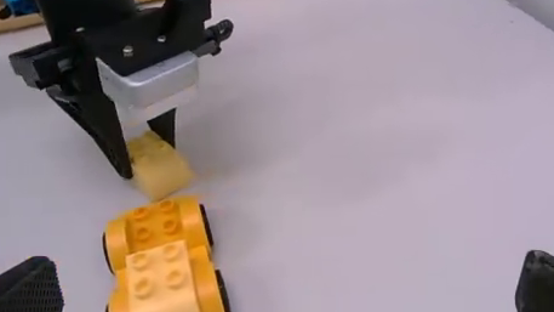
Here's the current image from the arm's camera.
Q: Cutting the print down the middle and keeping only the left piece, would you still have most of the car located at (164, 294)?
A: yes
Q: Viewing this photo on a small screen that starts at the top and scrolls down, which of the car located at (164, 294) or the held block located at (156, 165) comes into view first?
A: the held block
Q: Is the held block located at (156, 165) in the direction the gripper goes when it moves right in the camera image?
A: no
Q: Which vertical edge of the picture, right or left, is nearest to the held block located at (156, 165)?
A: left
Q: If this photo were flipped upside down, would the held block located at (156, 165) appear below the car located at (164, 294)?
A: yes
